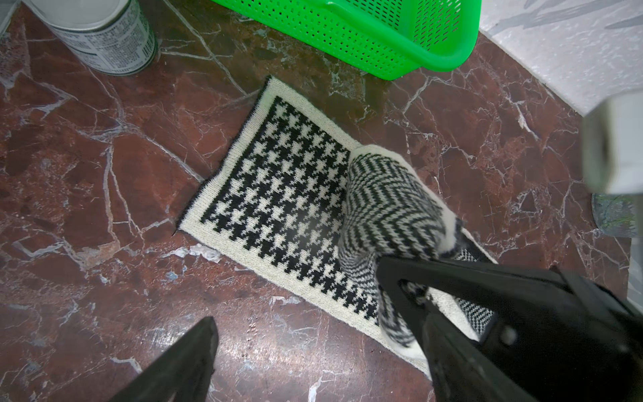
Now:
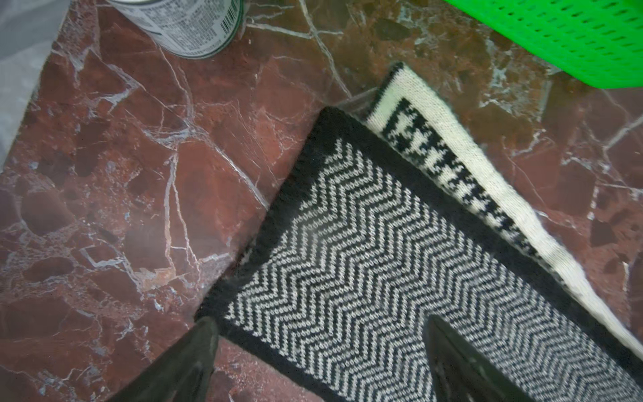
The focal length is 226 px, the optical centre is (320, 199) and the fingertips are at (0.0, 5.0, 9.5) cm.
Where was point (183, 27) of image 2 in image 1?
[115, 50]
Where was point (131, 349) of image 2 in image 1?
[78, 330]
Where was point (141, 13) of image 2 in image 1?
[84, 38]
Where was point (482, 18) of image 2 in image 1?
[316, 46]
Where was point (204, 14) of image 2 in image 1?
[130, 42]
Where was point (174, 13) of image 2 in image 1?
[110, 39]
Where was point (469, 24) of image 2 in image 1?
[310, 50]
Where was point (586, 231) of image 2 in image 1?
[409, 161]
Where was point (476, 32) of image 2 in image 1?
[316, 54]
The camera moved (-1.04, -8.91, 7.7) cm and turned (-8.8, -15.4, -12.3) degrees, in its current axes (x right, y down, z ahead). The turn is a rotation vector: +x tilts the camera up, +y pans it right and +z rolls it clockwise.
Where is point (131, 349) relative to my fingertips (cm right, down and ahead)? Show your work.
In image 1: (78, 330)
Lens distortion: small
With the camera's turn undone = (78, 330) rotated by (8.8, 15.4, 12.3) degrees = (176, 232)
Disparity in y = 232 - 349 = -117 px
Pixels from centre = 232 - 199 = 33 px
Depth = (focal length * move down - pixels from centre * move ahead) / disparity = (226 * (-8.91) - 33 * 7.7) / (-117) = (-2013.66 - 254.1) / (-117) = -2267.76 / (-117) = 19.4 cm
Right of the camera ≈ -16.3 cm
Down from the camera ≈ 12.1 cm
Offset = (right, down, depth) - fingertips = (-16.3, 12.1, 19.4) - (0.0, 5.0, 9.5) = (-16.3, 7.1, 9.9) cm
Is that point where the fingertips would close? no
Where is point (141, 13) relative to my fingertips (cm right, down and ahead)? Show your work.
In image 1: (84, 38)
Lens distortion: small
With the camera's turn undone = (84, 38) rotated by (8.8, 15.4, 12.3) degrees = (201, -20)
Disparity in x = 201 - 141 = 60 px
Pixels from centre = 201 - 320 = -119 px
Depth = (focal length * move right - pixels from centre * move ahead) / disparity = (226 * (-1.04) - (-119) * 7.7) / 60 = (-235.04 - (-916.3)) / 60 = 681.26 / 60 = 11.4 cm
Right of the camera ≈ -9.1 cm
Down from the camera ≈ -8.9 cm
Offset = (right, down, depth) - fingertips = (-9.1, -8.9, 11.4) - (0.0, 5.0, 9.5) = (-9.1, -13.9, 1.9) cm
Is that point where the fingertips would close? no
